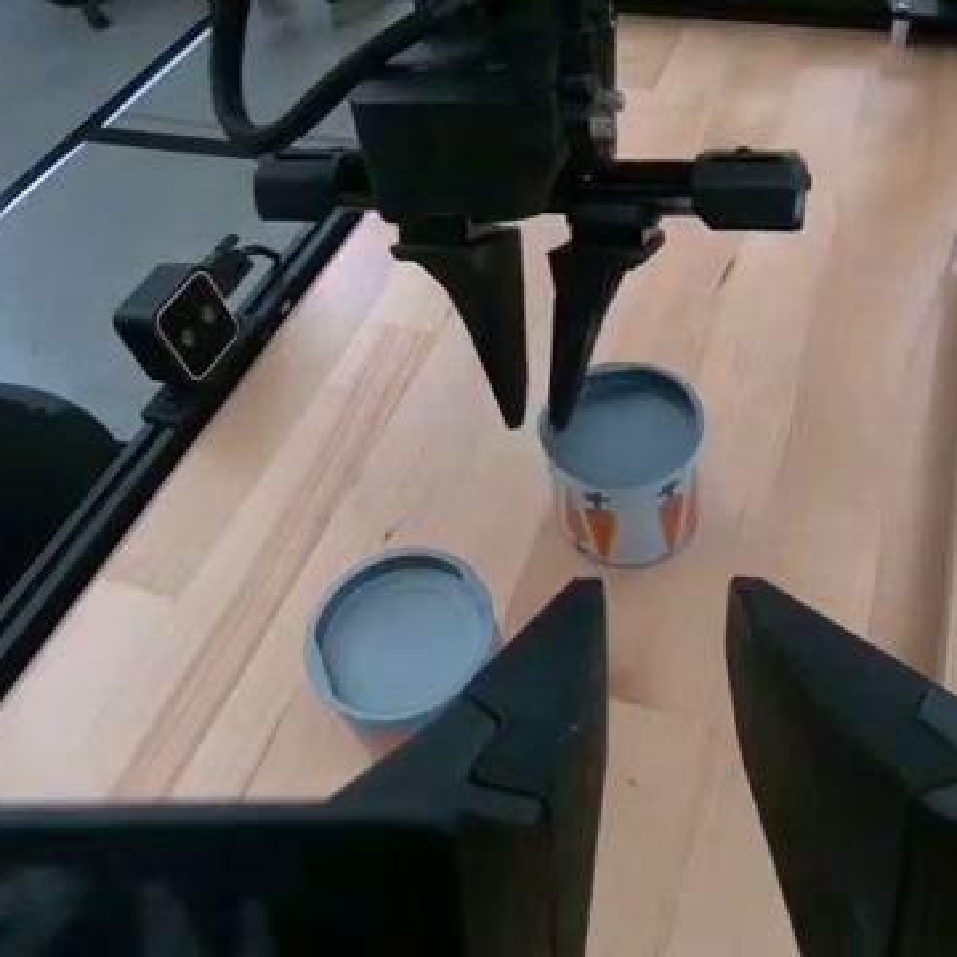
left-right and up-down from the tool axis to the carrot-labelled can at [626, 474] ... 0.1 inches to the right; 2.3 inches down
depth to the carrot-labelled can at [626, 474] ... 12.7 inches
